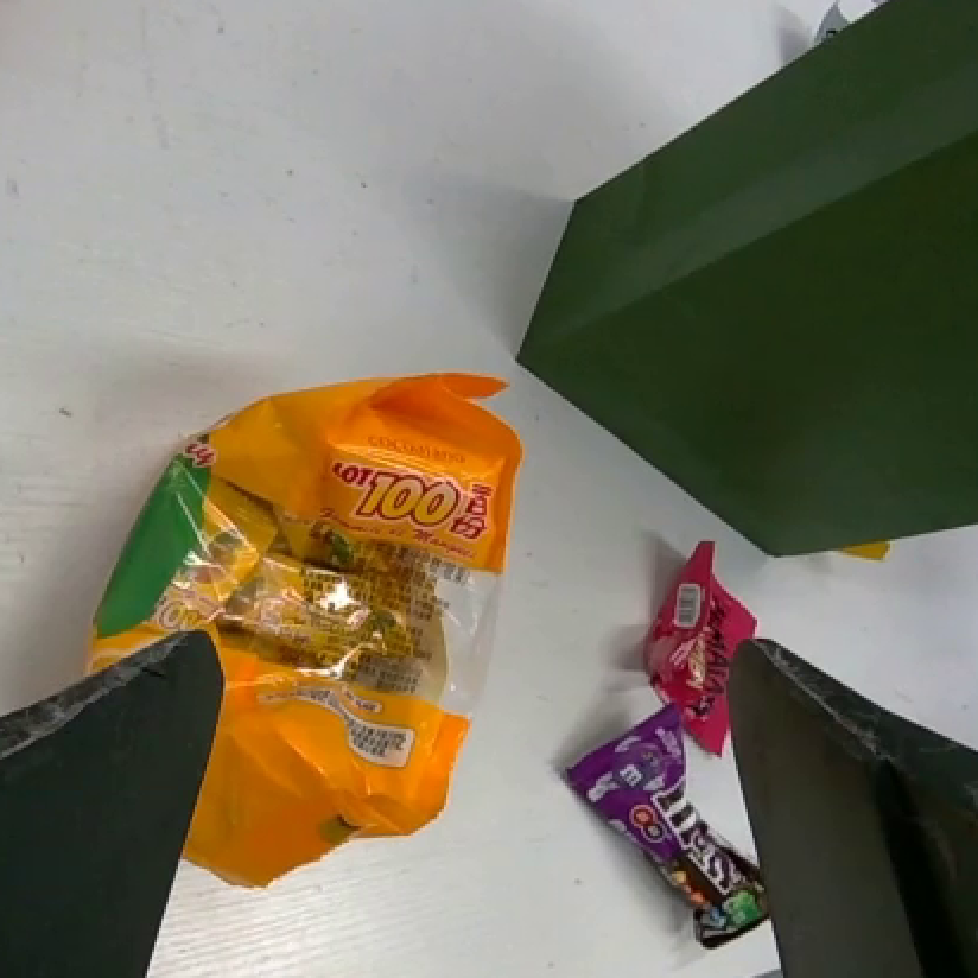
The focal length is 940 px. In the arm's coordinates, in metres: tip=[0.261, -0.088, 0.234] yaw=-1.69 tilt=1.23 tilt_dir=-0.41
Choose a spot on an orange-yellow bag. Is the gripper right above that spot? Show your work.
Orange-yellow bag: pixel (333, 618)
Going straight down, the gripper lands at: (90, 722)
Gap right in the picture ~ 0.046 m
Gap up in the picture ~ 0.030 m
Picture right, in the arm's axes = (cos(yaw), sin(yaw)) = (cos(-1.69), sin(-1.69)) = (-0.119, -0.993)
Picture up, in the arm's axes = (-sin(yaw), cos(yaw)) = (0.993, -0.119)
Move = gap right * picture right + gap up * picture up = 0.046 * (-0.119, -0.993) + 0.030 * (0.993, -0.119) = (0.024, -0.049) m
Goal = tip + move = (0.261, -0.088) + (0.024, -0.049) = (0.285, -0.137) m
Length of the move = sqrt(0.024**2 + (-0.049)**2) = 0.055 m
Lined up (within 0.02 m)? 0.055 >= 0.02, so no
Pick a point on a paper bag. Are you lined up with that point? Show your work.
Paper bag: pixel (900, 286)
Going straight down, the gripper lands at: (90, 722)
Gap right in the picture ~ 0.207 m
Gap up in the picture ~ 0.154 m
Picture right, in the arm's axes = (cos(yaw), sin(yaw)) = (cos(-1.69), sin(-1.69)) = (-0.119, -0.993)
Picture up, in the arm's axes = (-sin(yaw), cos(yaw)) = (0.993, -0.119)
Move = gap right * picture right + gap up * picture up = 0.207 * (-0.119, -0.993) + 0.154 * (0.993, -0.119) = (0.128, -0.224) m
Goal = tip + move = (0.261, -0.088) + (0.128, -0.224) = (0.389, -0.312) m
Length of the move = sqrt(0.128**2 + (-0.224)**2) = 0.258 m
Lined up (within 0.02 m)? 0.258 >= 0.02, so no
